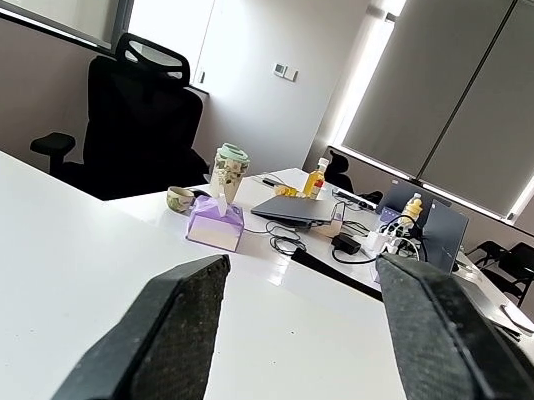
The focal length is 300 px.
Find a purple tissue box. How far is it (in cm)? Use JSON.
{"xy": [210, 228], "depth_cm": 57.5}
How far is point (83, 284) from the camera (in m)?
0.366
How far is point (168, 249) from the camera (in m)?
0.510
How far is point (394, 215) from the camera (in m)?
1.527
